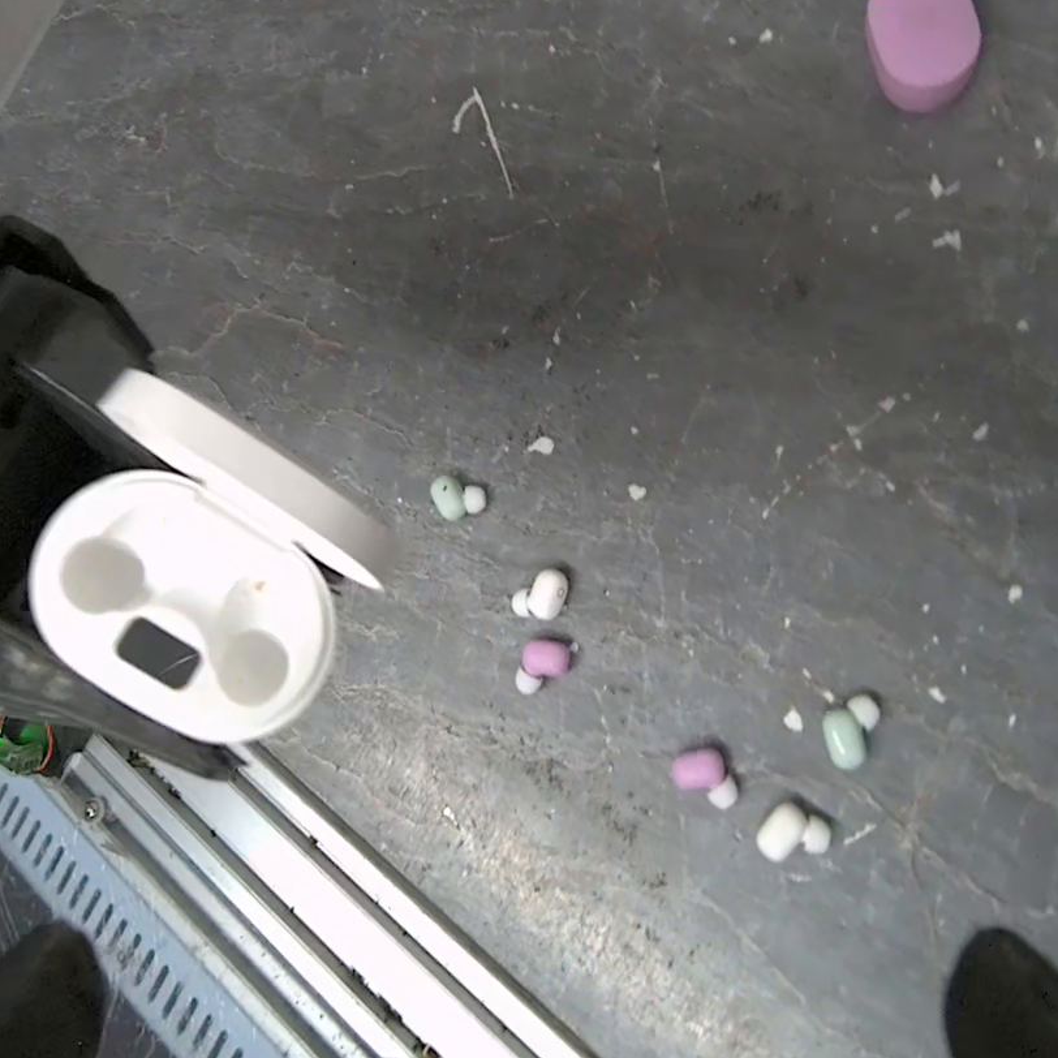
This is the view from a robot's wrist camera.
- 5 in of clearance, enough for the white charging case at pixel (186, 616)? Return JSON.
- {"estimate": true}
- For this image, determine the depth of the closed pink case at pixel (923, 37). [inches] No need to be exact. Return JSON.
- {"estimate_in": 15}
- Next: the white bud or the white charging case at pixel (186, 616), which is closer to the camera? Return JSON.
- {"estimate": "white charging case"}
